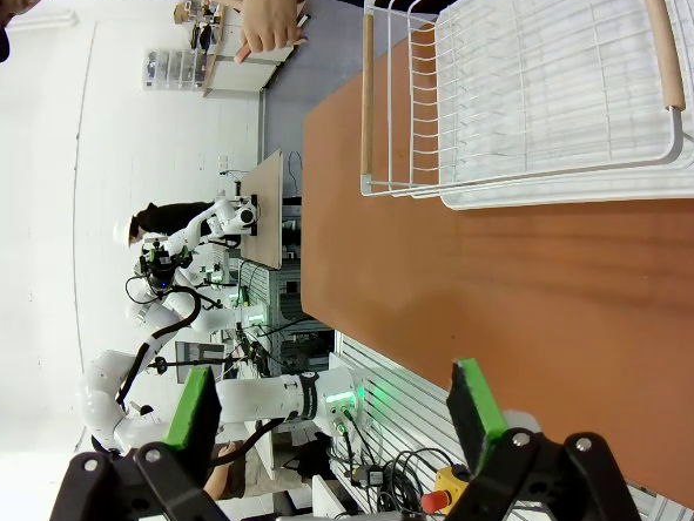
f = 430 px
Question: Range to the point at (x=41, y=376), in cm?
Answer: 326.5

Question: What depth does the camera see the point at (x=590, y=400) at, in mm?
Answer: 380

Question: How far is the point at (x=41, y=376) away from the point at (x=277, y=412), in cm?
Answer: 366.4

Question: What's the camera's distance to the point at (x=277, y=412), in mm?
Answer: 1002

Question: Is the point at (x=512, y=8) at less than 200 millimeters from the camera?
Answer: No.

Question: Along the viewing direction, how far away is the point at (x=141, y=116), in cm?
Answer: 369.5

